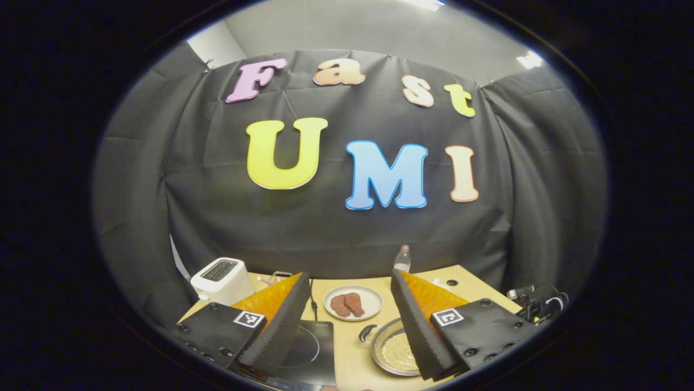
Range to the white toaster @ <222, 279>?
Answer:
34.6 centimetres
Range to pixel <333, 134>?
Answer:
63.1 centimetres
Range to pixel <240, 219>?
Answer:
59.8 centimetres
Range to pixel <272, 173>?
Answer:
59.4 centimetres
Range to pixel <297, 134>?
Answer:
61.5 centimetres
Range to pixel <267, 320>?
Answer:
6.4 centimetres
